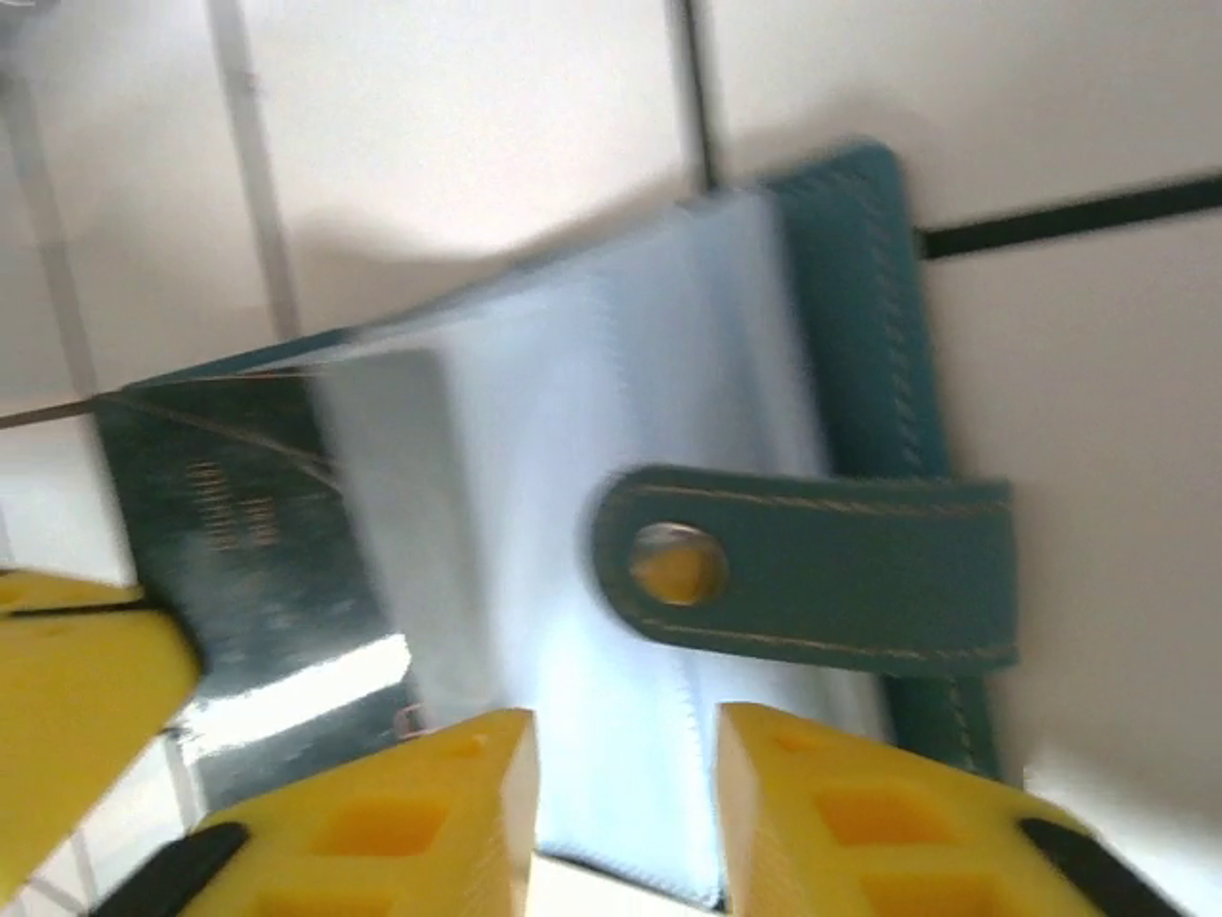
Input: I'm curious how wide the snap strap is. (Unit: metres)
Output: A gripper closing on the snap strap needs an opening of about 0.020 metres.
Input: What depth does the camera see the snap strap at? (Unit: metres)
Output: Relative to the camera, the snap strap sits at a depth of 0.082 metres.
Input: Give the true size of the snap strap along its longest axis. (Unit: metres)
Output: The object referred to as the snap strap is roughly 0.049 metres long.
